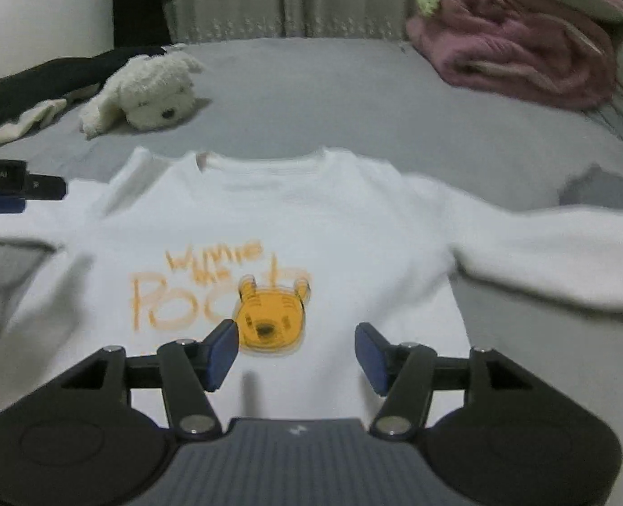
Which is nearer to us in this shot, the grey bed at pixel (338, 97) or the spot at pixel (289, 176)?
The spot at pixel (289, 176)
Can you estimate how far the spot at pixel (491, 51) is from the grey bed at pixel (338, 97)?
40.5 centimetres
Compare the depth of the spot at pixel (505, 280) and the spot at pixel (491, 51). Which is farther?
The spot at pixel (491, 51)
Depth to the spot at pixel (434, 127), please.
43.3 centimetres
depth check: the spot at pixel (217, 122) beyond the spot at pixel (431, 27)? True or false?
False
The spot at pixel (431, 27) is how far from the spot at pixel (217, 122)?
66.6 centimetres
